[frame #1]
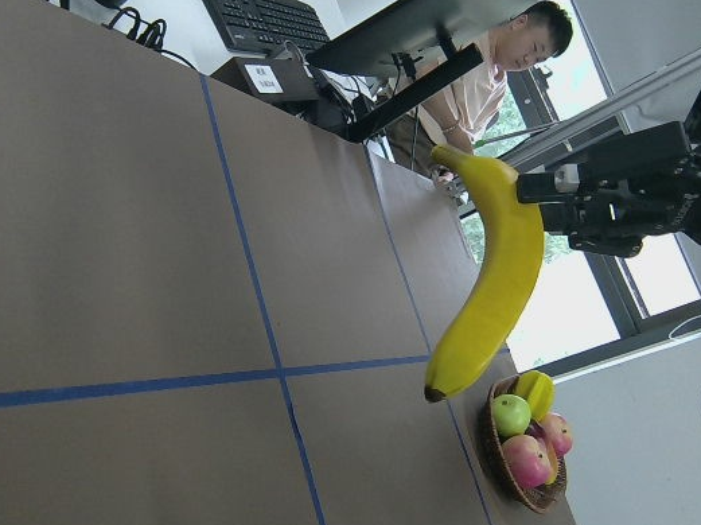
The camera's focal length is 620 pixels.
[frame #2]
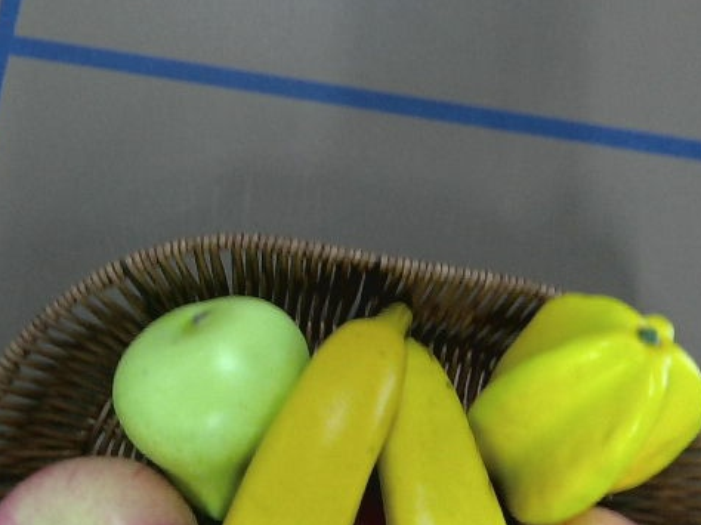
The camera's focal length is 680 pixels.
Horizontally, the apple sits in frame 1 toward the right.
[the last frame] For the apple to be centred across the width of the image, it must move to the right.
